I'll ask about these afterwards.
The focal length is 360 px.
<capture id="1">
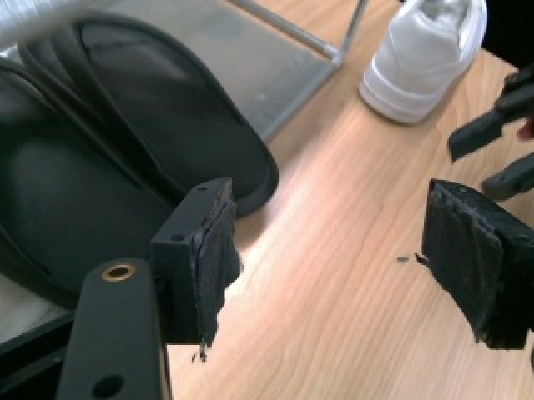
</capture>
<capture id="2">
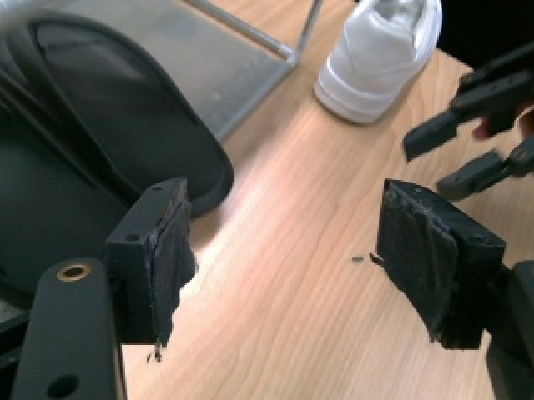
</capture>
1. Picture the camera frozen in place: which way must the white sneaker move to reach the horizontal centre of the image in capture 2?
left
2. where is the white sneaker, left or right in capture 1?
right
